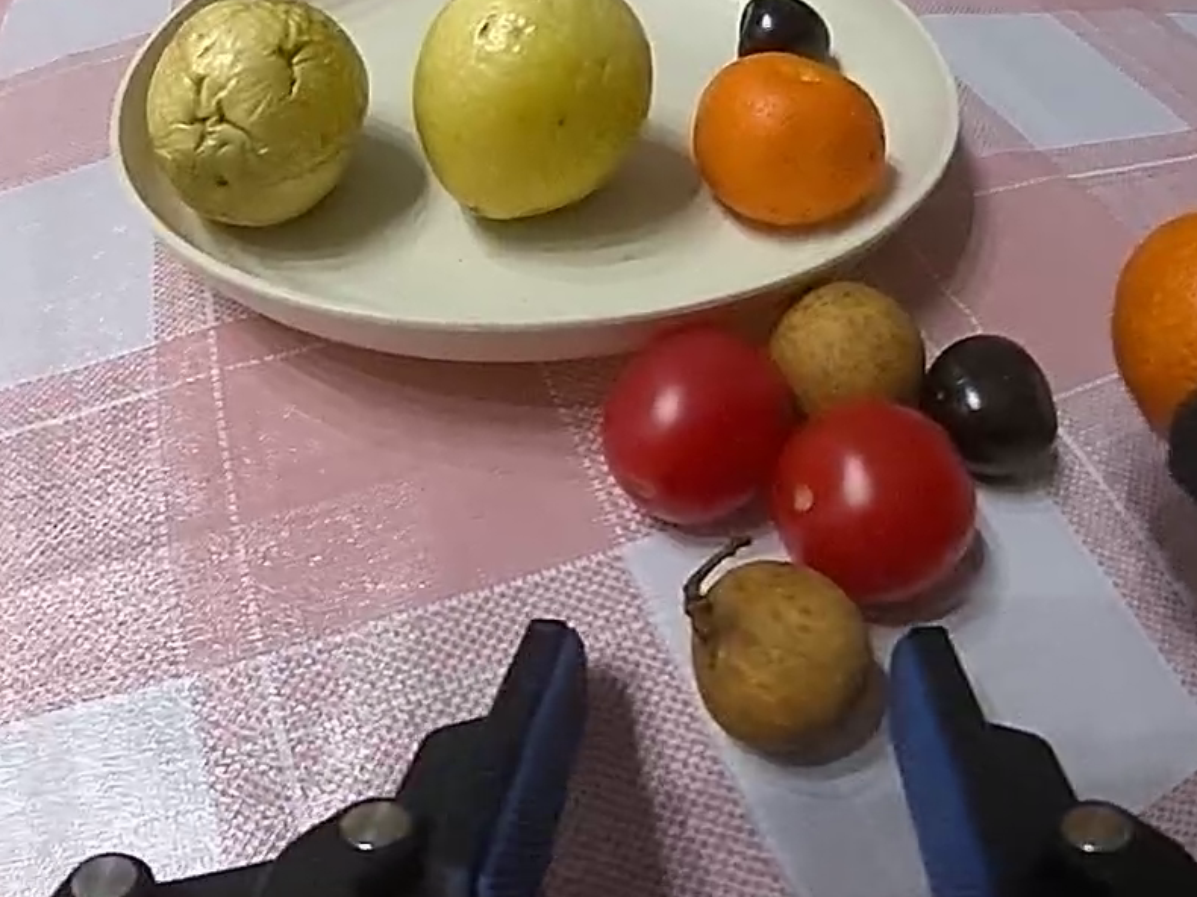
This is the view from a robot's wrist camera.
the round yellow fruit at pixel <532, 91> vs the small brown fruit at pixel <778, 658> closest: the small brown fruit
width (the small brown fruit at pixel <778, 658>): 2.3 centimeters
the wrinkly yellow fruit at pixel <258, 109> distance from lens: 14.9 centimeters
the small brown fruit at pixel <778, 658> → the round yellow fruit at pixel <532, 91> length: 10.7 centimeters
